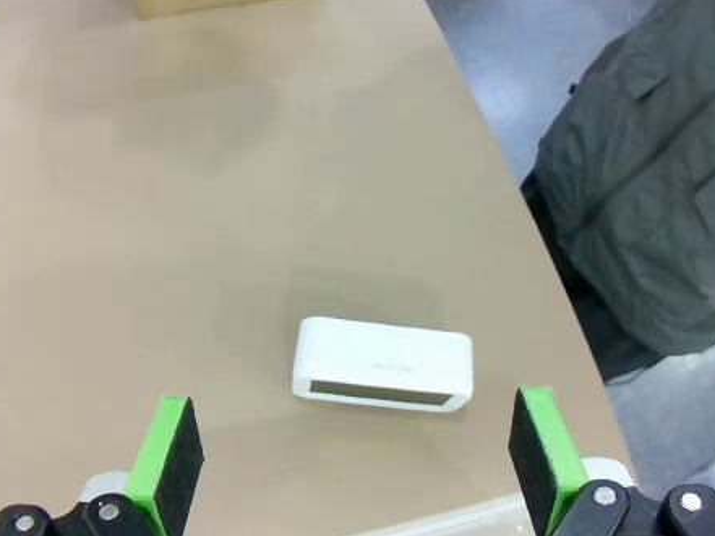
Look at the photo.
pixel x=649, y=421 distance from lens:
145.9 cm
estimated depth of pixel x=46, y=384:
45.5 cm
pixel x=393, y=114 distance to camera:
62.6 cm
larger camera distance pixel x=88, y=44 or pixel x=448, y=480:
pixel x=88, y=44
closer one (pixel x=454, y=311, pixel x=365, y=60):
pixel x=454, y=311
